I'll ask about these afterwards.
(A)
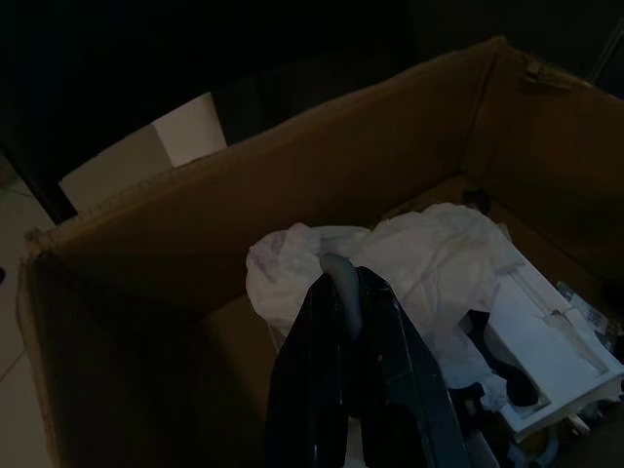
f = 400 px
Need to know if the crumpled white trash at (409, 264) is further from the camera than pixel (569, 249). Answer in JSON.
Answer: {"result": false}
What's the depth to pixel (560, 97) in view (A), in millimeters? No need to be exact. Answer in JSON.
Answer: {"result_mm": 364}
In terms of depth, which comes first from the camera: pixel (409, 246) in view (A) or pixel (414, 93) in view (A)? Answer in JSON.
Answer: {"result": "pixel (409, 246) in view (A)"}
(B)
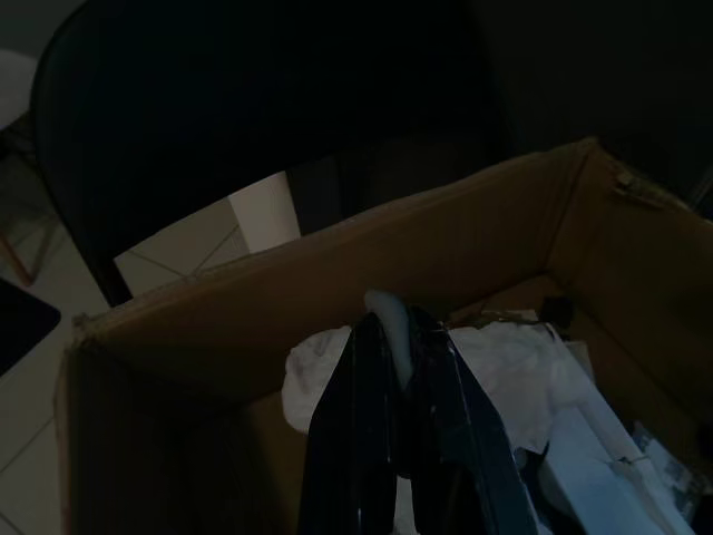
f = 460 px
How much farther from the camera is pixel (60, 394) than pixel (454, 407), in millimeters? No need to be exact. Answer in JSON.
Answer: {"result_mm": 198}
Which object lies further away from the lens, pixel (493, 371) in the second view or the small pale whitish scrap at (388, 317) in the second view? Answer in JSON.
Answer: {"result": "pixel (493, 371) in the second view"}
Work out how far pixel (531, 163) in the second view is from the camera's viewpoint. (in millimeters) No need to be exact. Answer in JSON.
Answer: {"result_mm": 376}
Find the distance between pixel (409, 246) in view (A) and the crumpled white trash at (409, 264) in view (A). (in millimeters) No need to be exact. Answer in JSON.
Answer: {"result_mm": 16}
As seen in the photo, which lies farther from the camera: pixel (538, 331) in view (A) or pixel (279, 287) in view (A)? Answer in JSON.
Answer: {"result": "pixel (538, 331) in view (A)"}
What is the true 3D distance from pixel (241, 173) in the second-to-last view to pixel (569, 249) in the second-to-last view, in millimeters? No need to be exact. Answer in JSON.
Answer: {"result_mm": 367}
